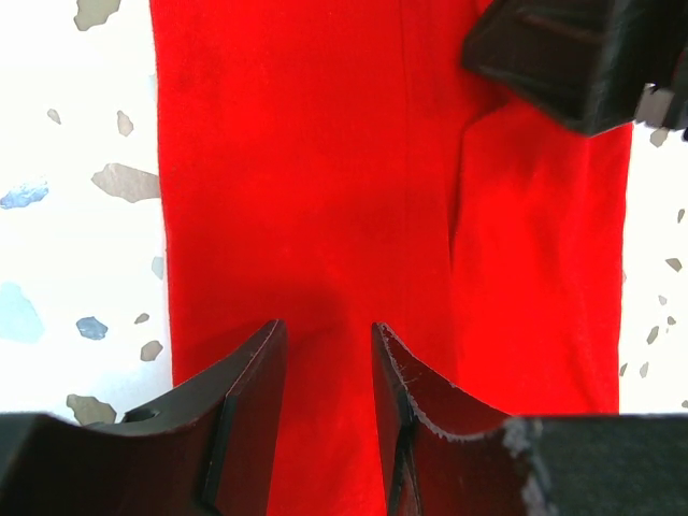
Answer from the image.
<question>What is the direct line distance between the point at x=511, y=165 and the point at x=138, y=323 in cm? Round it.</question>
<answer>About 18 cm.</answer>
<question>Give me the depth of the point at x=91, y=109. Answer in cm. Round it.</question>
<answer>About 14 cm.</answer>
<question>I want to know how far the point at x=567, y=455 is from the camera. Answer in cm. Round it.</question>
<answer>About 3 cm.</answer>
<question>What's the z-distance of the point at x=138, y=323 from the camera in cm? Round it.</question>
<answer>About 15 cm.</answer>
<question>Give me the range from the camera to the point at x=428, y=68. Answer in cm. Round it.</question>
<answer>About 18 cm.</answer>
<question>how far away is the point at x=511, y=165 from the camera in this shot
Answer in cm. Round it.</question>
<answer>About 20 cm.</answer>
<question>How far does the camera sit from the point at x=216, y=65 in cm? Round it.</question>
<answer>About 15 cm.</answer>
